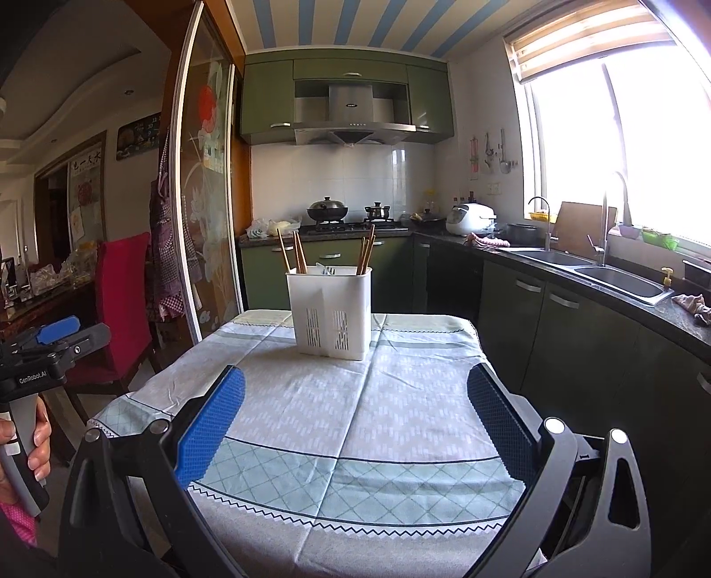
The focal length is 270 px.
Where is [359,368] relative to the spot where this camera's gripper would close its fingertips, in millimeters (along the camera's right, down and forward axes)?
(9, 91, 327)

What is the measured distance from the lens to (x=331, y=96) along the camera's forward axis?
1.78m

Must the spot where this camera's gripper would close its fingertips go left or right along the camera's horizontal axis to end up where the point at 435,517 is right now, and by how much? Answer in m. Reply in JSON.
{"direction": "right", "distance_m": 0.077}

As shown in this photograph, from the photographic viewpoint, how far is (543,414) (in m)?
0.75

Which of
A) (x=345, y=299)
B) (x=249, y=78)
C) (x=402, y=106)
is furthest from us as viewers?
(x=402, y=106)

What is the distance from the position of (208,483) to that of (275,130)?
2139 mm

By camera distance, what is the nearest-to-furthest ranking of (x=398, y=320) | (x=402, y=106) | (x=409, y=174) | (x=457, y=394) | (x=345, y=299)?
(x=457, y=394) < (x=345, y=299) < (x=398, y=320) < (x=402, y=106) < (x=409, y=174)

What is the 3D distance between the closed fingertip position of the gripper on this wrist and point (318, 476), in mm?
202

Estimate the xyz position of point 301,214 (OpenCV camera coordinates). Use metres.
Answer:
(-0.455, -0.690, 2.317)

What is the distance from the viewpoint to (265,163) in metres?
2.14

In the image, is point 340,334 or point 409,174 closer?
point 340,334

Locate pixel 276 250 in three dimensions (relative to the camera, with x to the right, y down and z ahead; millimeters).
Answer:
(-535, -303, 1851)

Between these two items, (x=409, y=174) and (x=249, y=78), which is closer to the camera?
(x=249, y=78)

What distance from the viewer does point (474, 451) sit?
262 mm

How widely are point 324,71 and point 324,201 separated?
111.6cm

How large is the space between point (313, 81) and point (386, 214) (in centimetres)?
128.3

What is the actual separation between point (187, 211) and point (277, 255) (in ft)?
2.93

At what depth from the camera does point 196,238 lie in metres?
1.11

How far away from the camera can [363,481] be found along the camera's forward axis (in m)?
0.24

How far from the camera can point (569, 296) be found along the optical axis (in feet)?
2.16

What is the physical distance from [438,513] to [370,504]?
0.07 m

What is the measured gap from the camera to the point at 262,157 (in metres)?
2.12

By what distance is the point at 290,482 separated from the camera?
236 mm

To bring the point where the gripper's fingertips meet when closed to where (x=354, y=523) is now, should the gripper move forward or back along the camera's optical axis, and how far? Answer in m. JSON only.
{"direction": "forward", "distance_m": 0.059}

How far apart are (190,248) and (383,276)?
4.485 ft

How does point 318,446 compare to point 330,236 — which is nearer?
point 318,446

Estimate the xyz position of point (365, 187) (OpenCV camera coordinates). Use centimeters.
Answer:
(11.4, -94.8, 233.9)
